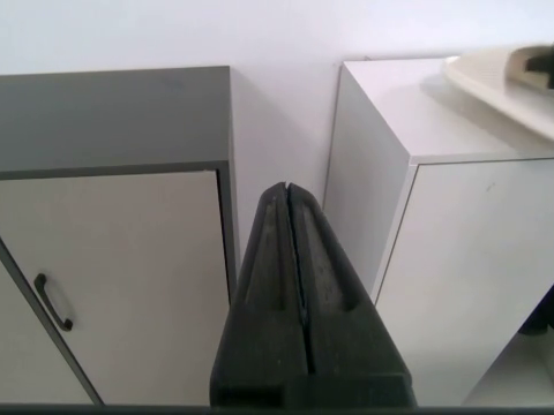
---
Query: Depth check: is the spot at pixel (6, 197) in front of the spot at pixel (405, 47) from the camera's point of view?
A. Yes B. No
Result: A
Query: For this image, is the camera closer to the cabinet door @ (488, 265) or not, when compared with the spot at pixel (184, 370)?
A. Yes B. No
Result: A
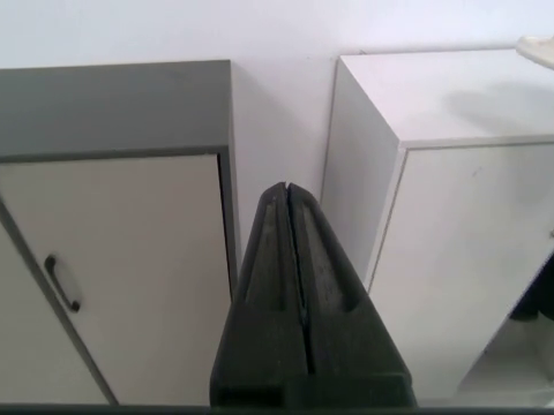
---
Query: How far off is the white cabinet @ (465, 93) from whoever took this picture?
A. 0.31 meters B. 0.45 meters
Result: B
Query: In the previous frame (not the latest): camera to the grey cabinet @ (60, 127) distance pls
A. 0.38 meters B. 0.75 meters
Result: A
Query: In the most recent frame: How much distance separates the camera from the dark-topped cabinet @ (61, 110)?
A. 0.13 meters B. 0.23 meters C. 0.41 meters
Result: C
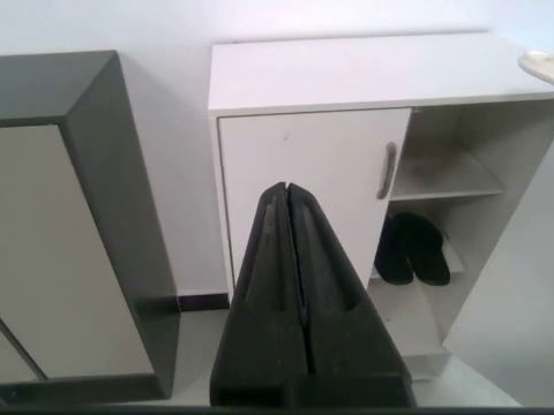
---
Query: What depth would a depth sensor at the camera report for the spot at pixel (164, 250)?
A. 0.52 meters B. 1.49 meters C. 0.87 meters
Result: C
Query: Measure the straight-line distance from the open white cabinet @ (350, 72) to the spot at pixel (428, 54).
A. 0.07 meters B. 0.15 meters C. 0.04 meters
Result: B
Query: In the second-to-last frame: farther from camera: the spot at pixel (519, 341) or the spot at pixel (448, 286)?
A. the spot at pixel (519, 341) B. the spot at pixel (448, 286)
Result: A
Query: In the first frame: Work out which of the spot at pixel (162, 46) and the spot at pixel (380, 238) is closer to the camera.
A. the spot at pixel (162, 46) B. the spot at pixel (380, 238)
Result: B
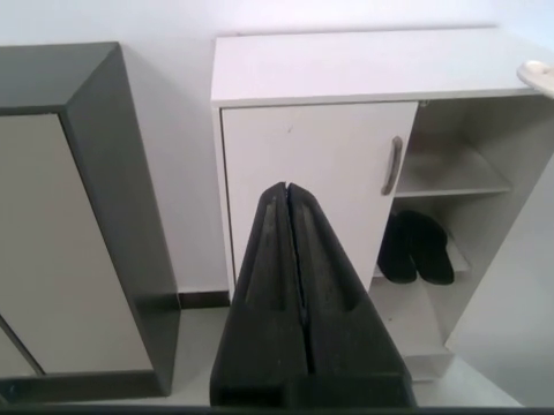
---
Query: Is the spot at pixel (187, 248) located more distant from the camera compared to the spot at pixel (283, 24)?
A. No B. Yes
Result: B
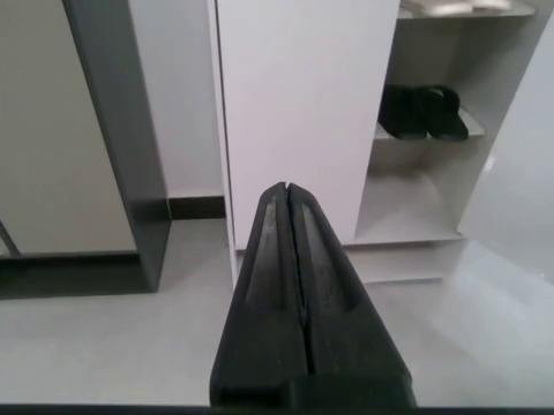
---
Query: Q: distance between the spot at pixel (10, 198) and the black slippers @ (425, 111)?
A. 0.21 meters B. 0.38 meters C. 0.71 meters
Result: C
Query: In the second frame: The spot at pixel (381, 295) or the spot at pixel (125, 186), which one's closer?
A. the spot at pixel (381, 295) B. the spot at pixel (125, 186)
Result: B
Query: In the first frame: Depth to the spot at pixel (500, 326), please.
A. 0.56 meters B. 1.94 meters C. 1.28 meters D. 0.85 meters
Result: A
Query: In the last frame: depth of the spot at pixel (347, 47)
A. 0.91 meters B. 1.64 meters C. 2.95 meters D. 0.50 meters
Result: D
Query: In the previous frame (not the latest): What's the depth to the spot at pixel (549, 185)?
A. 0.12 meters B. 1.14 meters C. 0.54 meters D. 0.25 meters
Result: C
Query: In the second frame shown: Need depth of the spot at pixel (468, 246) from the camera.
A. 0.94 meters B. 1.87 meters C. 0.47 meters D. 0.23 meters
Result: C
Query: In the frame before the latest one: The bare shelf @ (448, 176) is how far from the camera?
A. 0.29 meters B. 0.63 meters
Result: B
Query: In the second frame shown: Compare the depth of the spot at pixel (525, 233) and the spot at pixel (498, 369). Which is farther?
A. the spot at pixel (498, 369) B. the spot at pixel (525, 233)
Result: A
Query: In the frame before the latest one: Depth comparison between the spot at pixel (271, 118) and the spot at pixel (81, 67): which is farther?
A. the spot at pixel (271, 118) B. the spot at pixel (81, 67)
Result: B
